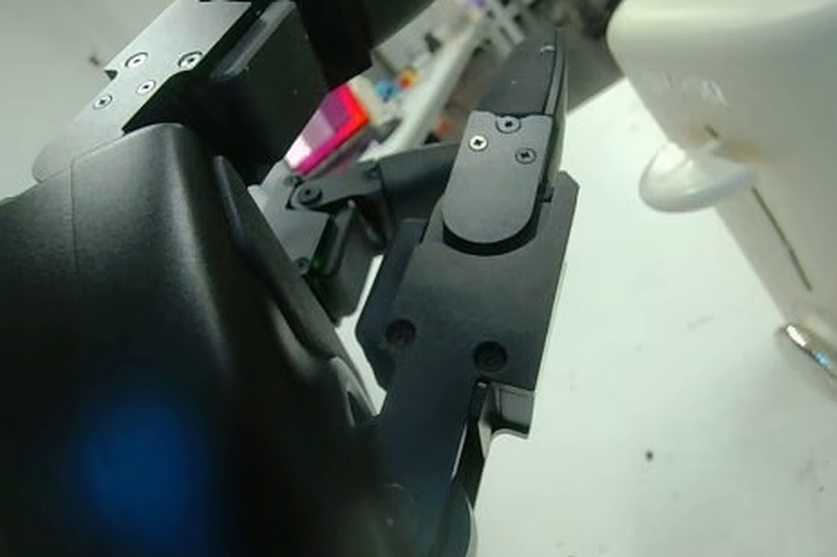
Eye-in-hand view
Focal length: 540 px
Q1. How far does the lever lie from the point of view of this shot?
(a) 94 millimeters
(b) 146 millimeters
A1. b

